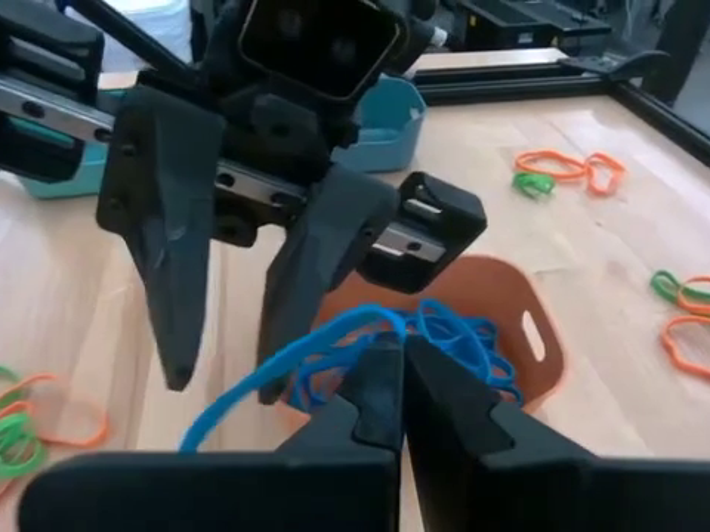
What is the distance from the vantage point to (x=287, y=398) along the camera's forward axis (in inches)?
10.79

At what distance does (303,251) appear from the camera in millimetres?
150

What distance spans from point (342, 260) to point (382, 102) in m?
0.39

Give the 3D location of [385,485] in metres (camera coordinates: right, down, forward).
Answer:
(0.002, 0.016, 0.035)

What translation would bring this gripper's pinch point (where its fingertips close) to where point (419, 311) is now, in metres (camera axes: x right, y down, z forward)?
(0.027, 0.008, 0.178)

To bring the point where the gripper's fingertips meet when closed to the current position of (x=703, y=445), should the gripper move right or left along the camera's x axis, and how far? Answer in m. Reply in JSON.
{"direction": "right", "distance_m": 0.185}

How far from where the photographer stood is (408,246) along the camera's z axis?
207 mm

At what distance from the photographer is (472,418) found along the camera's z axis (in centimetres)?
6.6

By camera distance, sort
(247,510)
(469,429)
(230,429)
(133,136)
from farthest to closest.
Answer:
(230,429) → (133,136) → (469,429) → (247,510)

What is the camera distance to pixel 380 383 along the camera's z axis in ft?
0.25

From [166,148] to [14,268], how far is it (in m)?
0.32

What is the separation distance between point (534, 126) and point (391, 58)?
461mm

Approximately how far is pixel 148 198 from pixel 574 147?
500 millimetres

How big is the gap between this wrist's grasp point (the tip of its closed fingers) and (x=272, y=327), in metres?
0.05

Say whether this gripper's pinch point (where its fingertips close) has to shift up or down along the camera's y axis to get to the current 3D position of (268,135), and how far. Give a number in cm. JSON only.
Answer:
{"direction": "up", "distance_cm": 6.5}

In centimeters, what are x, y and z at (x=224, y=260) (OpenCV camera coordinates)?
(-10.4, -0.4, 38.1)

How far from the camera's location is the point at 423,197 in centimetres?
19.0

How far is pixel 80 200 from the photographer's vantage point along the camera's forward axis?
0.44 metres

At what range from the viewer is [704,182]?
1.543ft

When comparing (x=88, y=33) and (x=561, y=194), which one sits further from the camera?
(x=561, y=194)

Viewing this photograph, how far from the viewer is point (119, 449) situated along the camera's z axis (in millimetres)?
266

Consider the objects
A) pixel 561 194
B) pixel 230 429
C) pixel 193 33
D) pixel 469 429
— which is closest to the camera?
pixel 469 429

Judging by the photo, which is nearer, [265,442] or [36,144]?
[36,144]

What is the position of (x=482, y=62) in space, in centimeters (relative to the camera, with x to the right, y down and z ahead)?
(19.0, -30.2, 70.8)

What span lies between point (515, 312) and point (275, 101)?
0.20m

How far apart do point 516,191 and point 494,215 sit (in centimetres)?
4.9
